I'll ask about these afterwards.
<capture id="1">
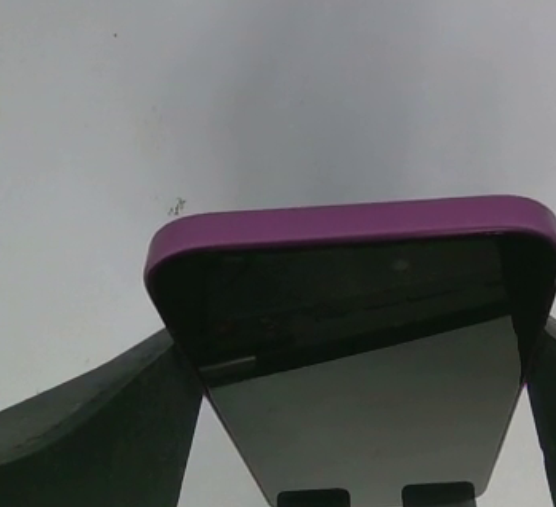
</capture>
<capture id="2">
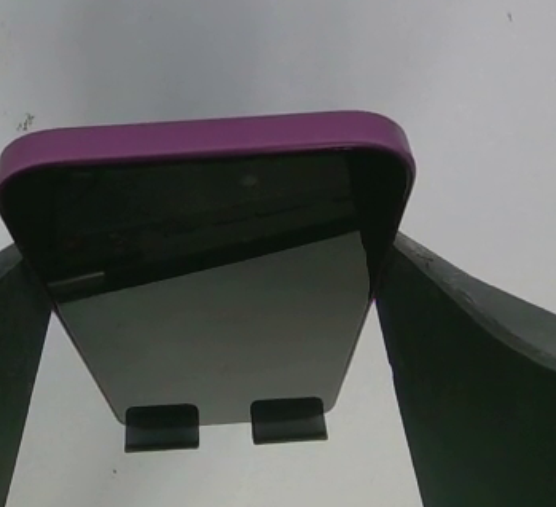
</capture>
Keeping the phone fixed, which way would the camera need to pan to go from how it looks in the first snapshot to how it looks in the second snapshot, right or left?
Right.
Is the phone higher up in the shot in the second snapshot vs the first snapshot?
Yes.
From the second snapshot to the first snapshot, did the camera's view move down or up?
Up.
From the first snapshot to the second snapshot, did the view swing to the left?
No.
